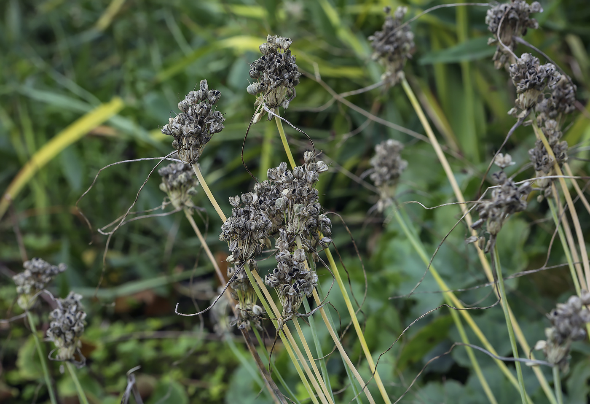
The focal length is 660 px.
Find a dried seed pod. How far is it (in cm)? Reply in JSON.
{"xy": [502, 203], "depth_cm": 28.0}
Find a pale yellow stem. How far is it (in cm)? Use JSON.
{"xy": [569, 235], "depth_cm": 35.6}
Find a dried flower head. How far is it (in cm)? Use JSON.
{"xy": [296, 203], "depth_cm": 29.8}
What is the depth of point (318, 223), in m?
0.302
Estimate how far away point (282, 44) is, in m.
0.304
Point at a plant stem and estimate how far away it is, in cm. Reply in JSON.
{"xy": [564, 246], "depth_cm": 33.4}
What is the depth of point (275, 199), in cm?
30.6
